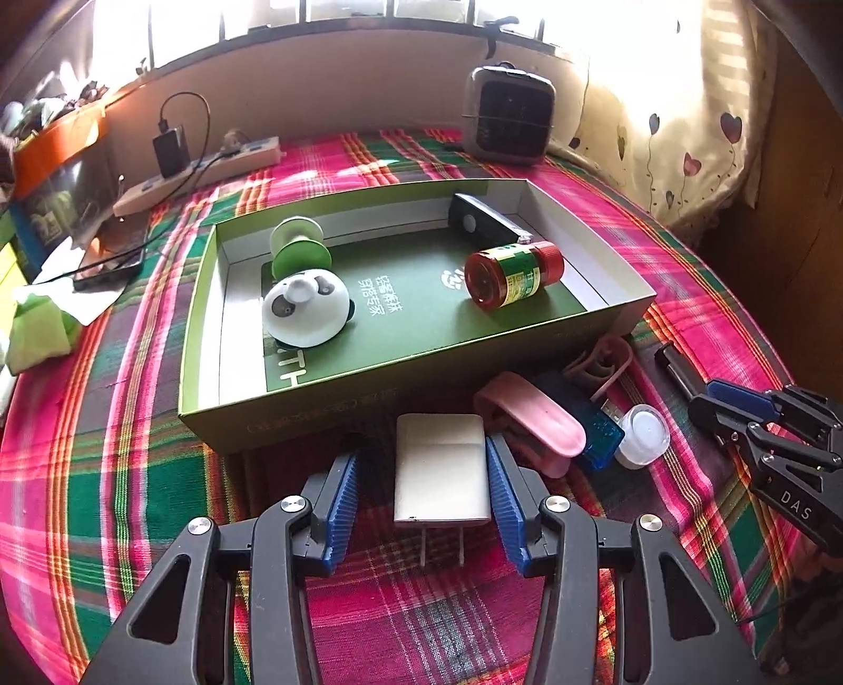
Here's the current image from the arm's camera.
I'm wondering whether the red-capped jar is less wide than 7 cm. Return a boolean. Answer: true
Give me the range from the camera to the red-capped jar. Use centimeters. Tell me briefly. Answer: 15.5 cm, roughly.
